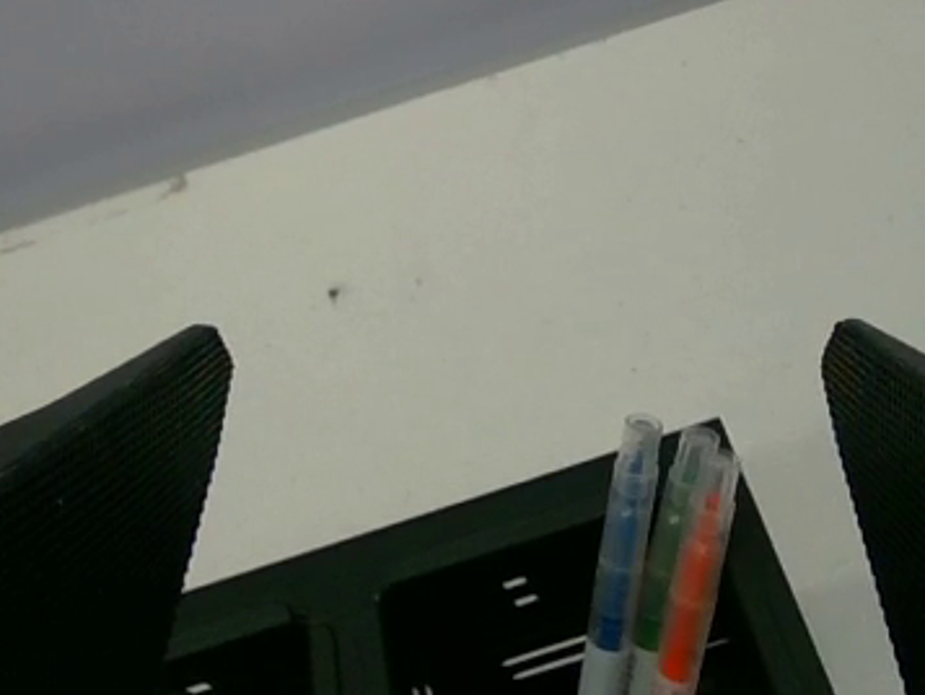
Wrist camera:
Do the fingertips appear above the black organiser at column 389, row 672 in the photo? Yes.
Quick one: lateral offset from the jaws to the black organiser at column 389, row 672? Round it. Left 3 cm.
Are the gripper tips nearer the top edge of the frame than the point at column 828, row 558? Yes.
